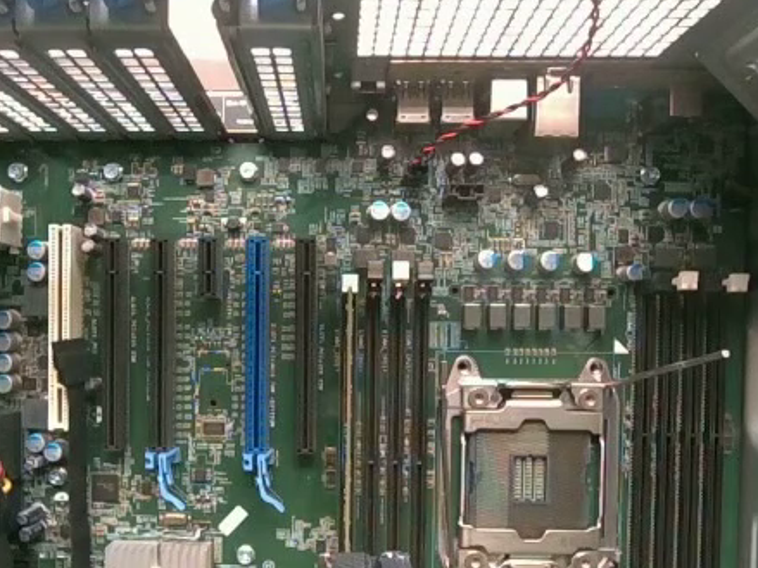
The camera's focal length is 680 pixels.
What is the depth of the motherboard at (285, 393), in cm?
29.5
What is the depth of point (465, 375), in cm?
29.1
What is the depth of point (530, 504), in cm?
29.0
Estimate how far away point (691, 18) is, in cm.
22.0
